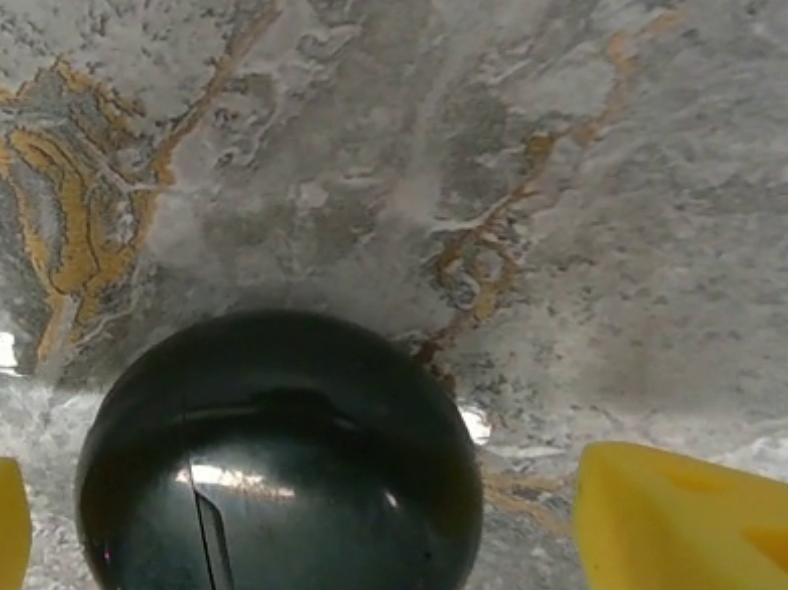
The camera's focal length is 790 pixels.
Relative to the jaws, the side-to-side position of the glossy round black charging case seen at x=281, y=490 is 0.2cm left.
